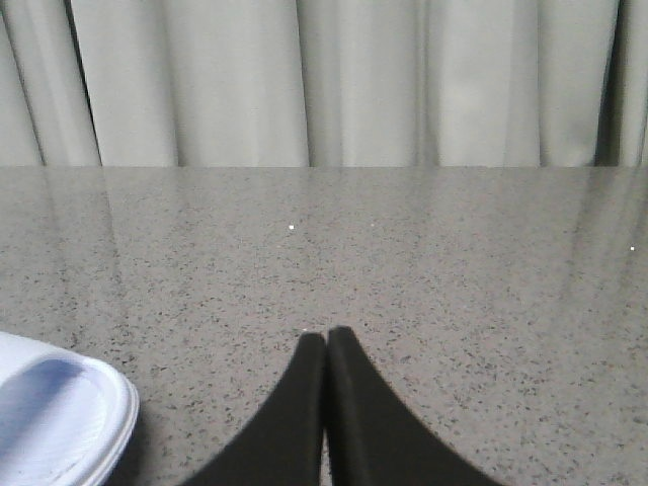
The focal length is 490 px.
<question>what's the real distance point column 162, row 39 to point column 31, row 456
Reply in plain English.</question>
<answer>19.9 inches or so.</answer>
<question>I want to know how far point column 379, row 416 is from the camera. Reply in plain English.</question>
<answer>About 3.0 inches from the camera.</answer>
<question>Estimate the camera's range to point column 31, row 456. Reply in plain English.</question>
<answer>7.7 inches, roughly.</answer>
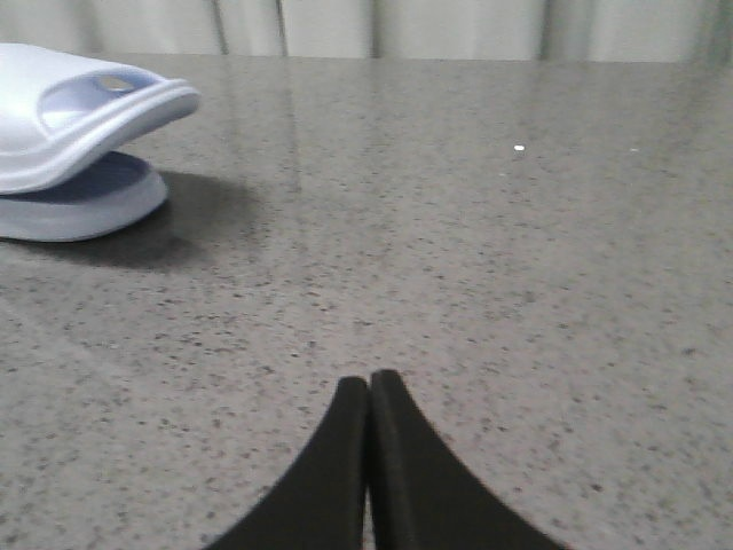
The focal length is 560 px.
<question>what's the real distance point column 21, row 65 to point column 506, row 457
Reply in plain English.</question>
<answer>10.8 inches or so.</answer>
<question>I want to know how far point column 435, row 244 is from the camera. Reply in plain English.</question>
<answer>About 11.6 inches from the camera.</answer>
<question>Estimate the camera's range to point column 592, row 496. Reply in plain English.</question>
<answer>6.8 inches, roughly.</answer>
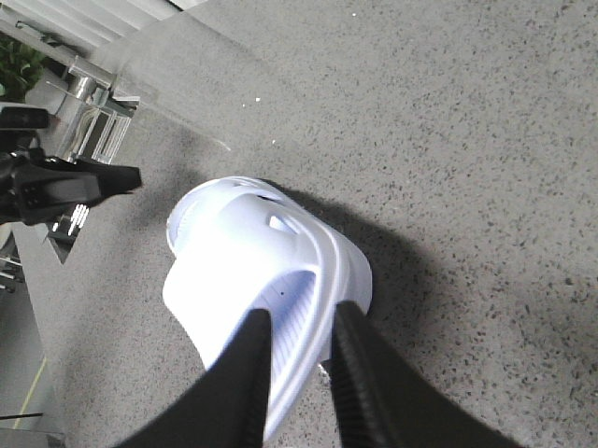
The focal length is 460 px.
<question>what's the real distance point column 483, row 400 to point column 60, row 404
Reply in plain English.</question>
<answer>22.5 inches or so.</answer>
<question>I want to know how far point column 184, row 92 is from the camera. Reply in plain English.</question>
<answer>About 27.0 inches from the camera.</answer>
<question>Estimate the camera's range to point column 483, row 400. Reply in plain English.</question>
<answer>8.4 inches, roughly.</answer>
